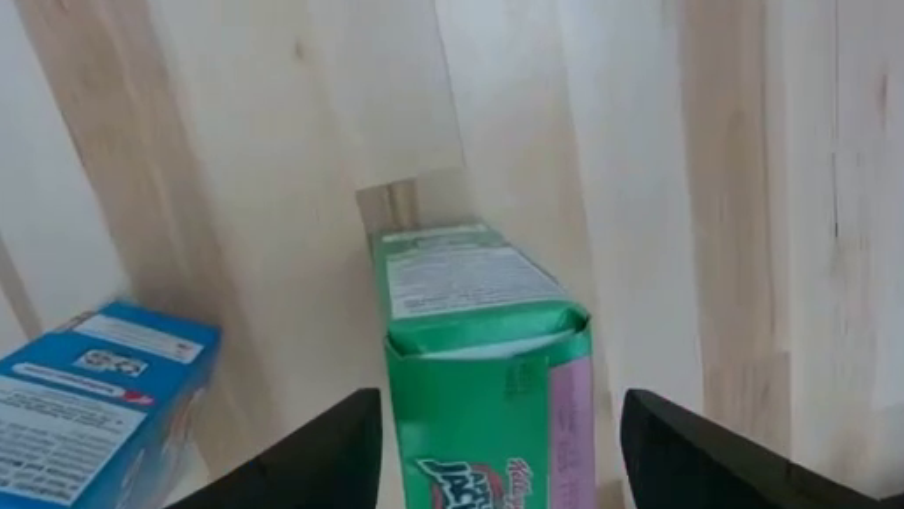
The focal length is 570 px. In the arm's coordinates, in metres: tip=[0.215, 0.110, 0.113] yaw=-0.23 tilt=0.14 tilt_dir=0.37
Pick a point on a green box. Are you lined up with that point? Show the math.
Green box: at (487, 343)
Spot straight below the gripper: (505, 415)
Error right in the image ≈ -0.005 m
Error up in the image ≈ 0.016 m
Image right, in the arm's axes = (cos(yaw), sin(yaw)) = (cos(-0.23), sin(-0.23)) = (0.974, -0.228)
Image up, in the arm's axes = (-sin(yaw), cos(yaw)) = (0.228, 0.974)
Move = error right × image right + error up × image up = -0.005 × (0.974, -0.228) + 0.016 × (0.228, 0.974) = (-0.001, 0.017) m
New position = tip + move = (0.215, 0.110) + (-0.001, 0.017) = (0.214, 0.127) m
Length of the move = √((-0.001)² + 0.017²) = 0.017 m
Lined up (within 0.02 m)? 0.017 < 0.02, so yes
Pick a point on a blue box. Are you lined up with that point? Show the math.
Blue box: at (46, 444)
Spot straight below the gripper: (505, 415)
Error right in the image ≈ -0.100 m
Error up in the image ≈ -0.015 m
Image right, in the arm's axes = (cos(yaw), sin(yaw)) = (cos(-0.23), sin(-0.23)) = (0.974, -0.228)
Image up, in the arm's axes = (-sin(yaw), cos(yaw)) = (0.228, 0.974)
Move = error right × image right + error up × image up = -0.100 × (0.974, -0.228) + (-0.015) × (0.228, 0.974) = (-0.101, 0.008) m
New position = tip + move = (0.215, 0.110) + (-0.101, 0.008) = (0.114, 0.118) m
Length of the move = √((-0.101)² + 0.008²) = 0.101 m
Lined up (within 0.02 m)? 0.101 ≥ 0.02, so no
